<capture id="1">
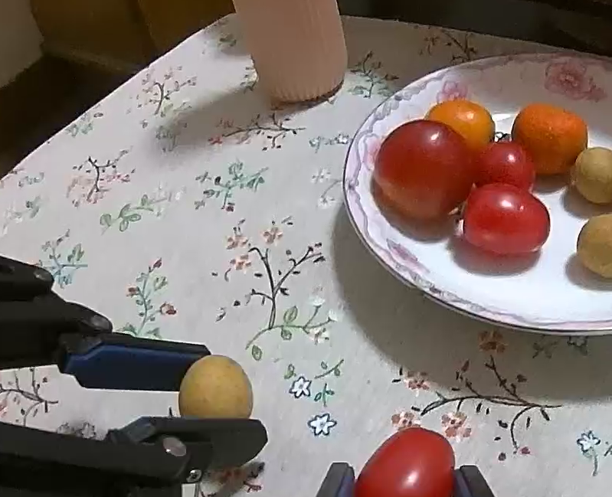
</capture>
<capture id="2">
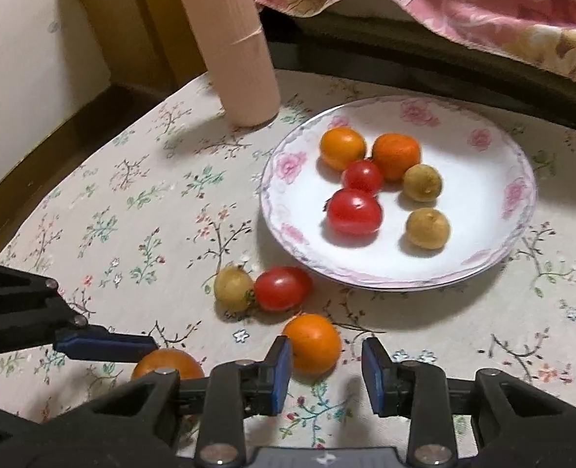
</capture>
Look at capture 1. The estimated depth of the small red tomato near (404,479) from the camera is 5 in.
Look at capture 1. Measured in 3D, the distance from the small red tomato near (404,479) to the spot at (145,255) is 8 in.
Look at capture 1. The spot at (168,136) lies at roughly 14 in from the camera.
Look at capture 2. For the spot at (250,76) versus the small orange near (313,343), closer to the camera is the small orange near (313,343).
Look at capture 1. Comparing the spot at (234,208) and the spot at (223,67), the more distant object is the spot at (223,67).
